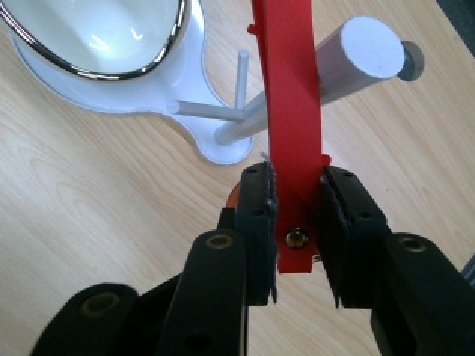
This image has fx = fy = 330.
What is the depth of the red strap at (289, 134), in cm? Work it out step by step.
Physical size: about 1.4 cm
Endpoints: (268, 137), (321, 132)
Apparent size = sqrt((321 - 268)^2 + (137 - 132)^2) = 53 px
Distance from the camera = focal length * physical size / apparent size = 330 * 1.4 / 53 = 8.7 cm
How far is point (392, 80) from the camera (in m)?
0.386
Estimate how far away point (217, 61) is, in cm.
33.4
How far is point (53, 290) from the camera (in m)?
0.300
